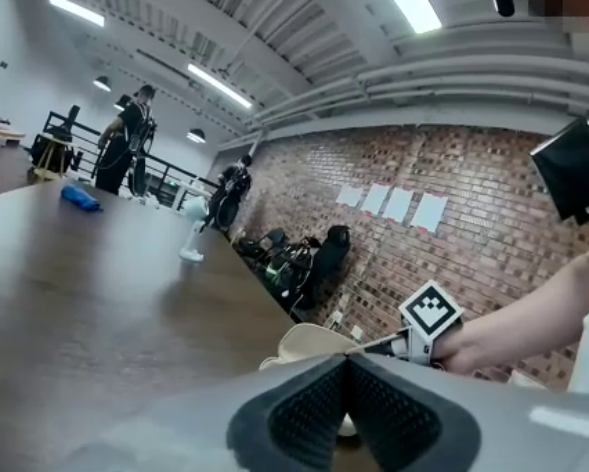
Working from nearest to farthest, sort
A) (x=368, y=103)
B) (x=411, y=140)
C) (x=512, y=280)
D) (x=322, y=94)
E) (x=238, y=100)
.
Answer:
(x=512, y=280) → (x=411, y=140) → (x=368, y=103) → (x=322, y=94) → (x=238, y=100)

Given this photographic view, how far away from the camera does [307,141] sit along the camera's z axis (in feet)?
10.324

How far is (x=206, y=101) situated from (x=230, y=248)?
17.381ft

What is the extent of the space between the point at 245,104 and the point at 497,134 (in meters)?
3.522

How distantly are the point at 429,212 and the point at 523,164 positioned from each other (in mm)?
792

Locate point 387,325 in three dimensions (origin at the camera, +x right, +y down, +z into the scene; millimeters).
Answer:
(667, 667, 1347)

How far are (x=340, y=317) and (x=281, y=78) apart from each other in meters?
3.162

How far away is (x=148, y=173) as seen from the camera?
4.039 m

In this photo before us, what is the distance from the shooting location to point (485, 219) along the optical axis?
1.019m

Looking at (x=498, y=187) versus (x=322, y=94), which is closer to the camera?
(x=498, y=187)

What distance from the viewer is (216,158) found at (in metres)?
5.311

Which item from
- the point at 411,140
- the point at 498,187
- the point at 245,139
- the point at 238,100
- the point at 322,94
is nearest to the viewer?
the point at 498,187

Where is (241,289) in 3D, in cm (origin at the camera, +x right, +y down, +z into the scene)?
(-14.7, 14.5, 56.3)

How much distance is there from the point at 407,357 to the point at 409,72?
96.75 inches

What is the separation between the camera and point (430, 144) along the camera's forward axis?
4.955 ft

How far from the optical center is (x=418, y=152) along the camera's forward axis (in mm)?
1584

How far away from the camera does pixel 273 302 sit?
573 millimetres

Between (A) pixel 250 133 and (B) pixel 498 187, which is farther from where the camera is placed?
(A) pixel 250 133

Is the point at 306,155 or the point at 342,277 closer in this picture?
the point at 342,277

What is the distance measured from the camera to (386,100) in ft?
6.712

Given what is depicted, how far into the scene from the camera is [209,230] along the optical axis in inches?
41.18

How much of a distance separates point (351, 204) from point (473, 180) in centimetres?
112.2

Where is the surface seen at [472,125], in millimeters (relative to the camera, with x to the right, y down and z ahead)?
(1428, -966, 1240)
